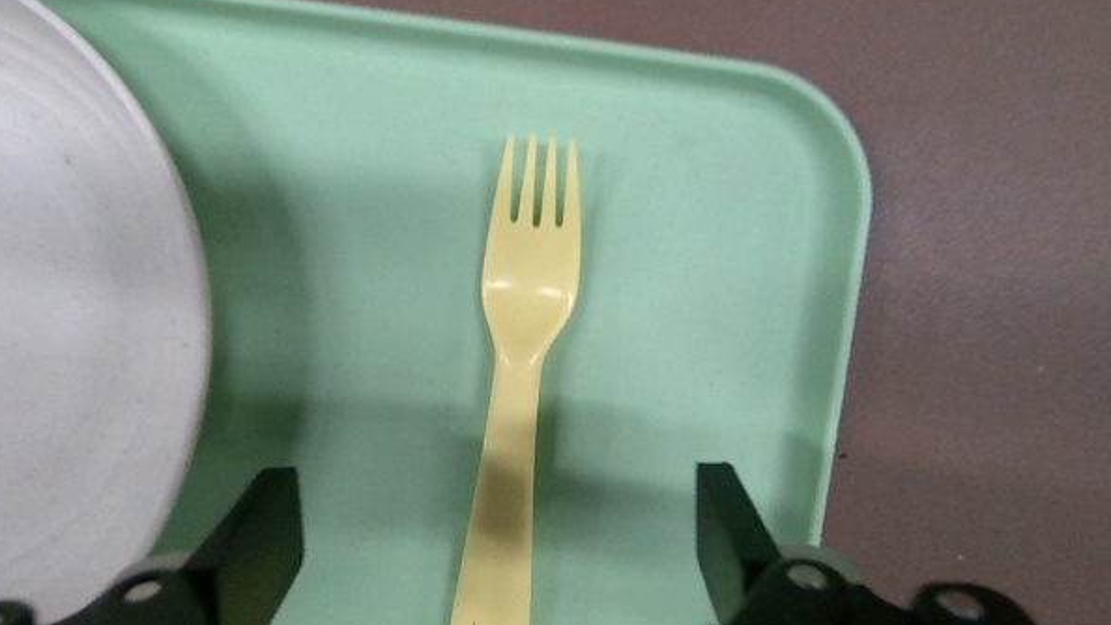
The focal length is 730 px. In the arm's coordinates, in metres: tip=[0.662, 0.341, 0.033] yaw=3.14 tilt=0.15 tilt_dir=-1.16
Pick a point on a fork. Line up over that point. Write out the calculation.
Fork: at (520, 386)
Going straight down, the gripper lands at: (509, 453)
Gap right in the image ≈ 0.003 m
Gap up in the image ≈ 0.017 m
Image right, in the arm's axes = (cos(yaw), sin(yaw)) = (cos(3.14), sin(3.14)) = (-1.000, 0.002)
Image up, in the arm's axes = (-sin(yaw), cos(yaw)) = (-0.002, -1.000)
Move = gap right × image right + gap up × image up = 0.003 × (-1.000, 0.002) + 0.017 × (-0.002, -1.000) = (-0.003, -0.017) m
Target = tip + move = (0.662, 0.341) + (-0.003, -0.017) = (0.659, 0.324) m
Distance to move = √((-0.003)² + (-0.017)²) = 0.017 m
Lined up before the move (within 0.02 m)? 0.017 < 0.02, so yes
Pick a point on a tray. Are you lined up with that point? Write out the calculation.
Tray: at (730, 255)
Going straight down, the gripper lands at: (509, 453)
Gap right in the image ≈ 0.059 m
Gap up in the image ≈ 0.050 m
Image right, in the arm's axes = (cos(yaw), sin(yaw)) = (cos(3.14), sin(3.14)) = (-1.000, 0.002)
Image up, in the arm's axes = (-sin(yaw), cos(yaw)) = (-0.002, -1.000)
Move = gap right × image right + gap up × image up = 0.059 × (-1.000, 0.002) + 0.050 × (-0.002, -1.000) = (-0.059, -0.050) m
Target = tip + move = (0.662, 0.341) + (-0.059, -0.050) = (0.603, 0.291) m
Distance to move = √((-0.059)² + (-0.050)²) = 0.077 m
Lined up (within 0.02 m)? 0.077 ≥ 0.02, so no
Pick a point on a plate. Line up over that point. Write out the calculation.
Plate: at (49, 311)
Going straight down, the gripper lands at: (509, 453)
Gap right in the image ≈ -0.119 m
Gap up in the image ≈ 0.038 m
Image right, in the arm's axes = (cos(yaw), sin(yaw)) = (cos(3.14), sin(3.14)) = (-1.000, 0.002)
Image up, in the arm's axes = (-sin(yaw), cos(yaw)) = (-0.002, -1.000)
Move = gap right × image right + gap up × image up = -0.119 × (-1.000, 0.002) + 0.038 × (-0.002, -1.000) = (0.119, -0.038) m
Target = tip + move = (0.662, 0.341) + (0.119, -0.038) = (0.781, 0.303) m
Distance to move = √(0.119² + (-0.038)²) = 0.125 m
Lined up before the move (within 0.02 m)? 0.125 ≥ 0.02, so no
